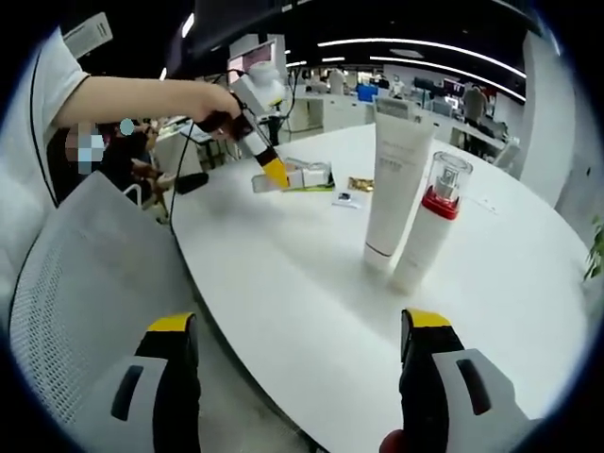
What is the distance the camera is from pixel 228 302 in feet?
0.752

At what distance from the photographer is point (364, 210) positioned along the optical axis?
0.356 m

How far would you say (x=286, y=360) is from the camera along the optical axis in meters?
0.172

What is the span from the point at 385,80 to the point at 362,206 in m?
5.681

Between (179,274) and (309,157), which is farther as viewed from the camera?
(309,157)

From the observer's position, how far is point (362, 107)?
84.79 inches

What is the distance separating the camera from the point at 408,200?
0.178 m

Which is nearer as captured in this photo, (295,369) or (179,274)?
(295,369)

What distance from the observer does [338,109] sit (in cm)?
247.2

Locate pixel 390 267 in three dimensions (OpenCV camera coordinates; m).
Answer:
(0.127, 0.056, 0.253)

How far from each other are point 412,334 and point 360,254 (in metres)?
0.210

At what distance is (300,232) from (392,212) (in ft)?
0.523

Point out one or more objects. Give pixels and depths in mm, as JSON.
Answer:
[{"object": "white tube", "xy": [397, 184], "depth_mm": 177}, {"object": "red-collared bottle", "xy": [429, 226], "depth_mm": 158}]

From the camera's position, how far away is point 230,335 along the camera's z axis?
19.4 cm

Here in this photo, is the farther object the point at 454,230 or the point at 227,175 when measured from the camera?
the point at 227,175

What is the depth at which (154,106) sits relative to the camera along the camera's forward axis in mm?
188

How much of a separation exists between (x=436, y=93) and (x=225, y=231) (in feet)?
18.406

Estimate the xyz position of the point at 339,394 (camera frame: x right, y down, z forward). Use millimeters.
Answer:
(39, 159, 139)
